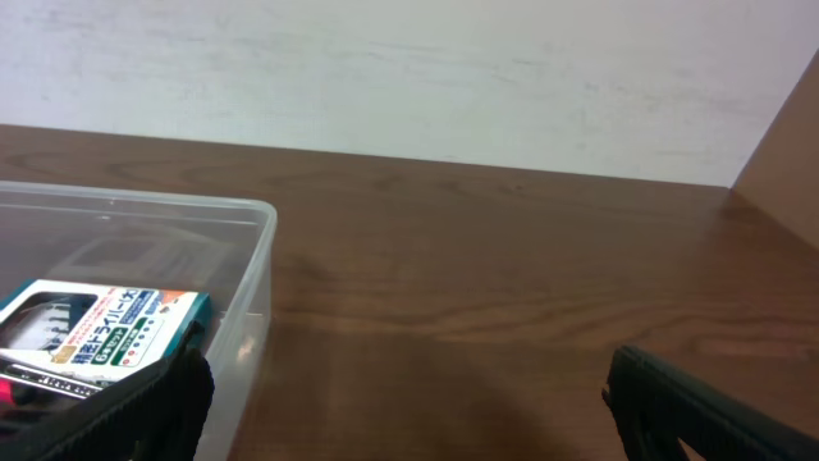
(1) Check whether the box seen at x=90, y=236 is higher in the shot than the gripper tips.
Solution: Yes.
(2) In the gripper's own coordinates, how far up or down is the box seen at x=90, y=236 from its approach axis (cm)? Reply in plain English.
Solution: In gripper coordinates, the vertical correction needed to align with the box seen at x=90, y=236 is 5.6 cm down.
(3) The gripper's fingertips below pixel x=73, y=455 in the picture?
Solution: No.
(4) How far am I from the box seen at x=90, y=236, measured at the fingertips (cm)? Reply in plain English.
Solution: The separation between the fingertips and the box seen at x=90, y=236 measures 30.3 cm.
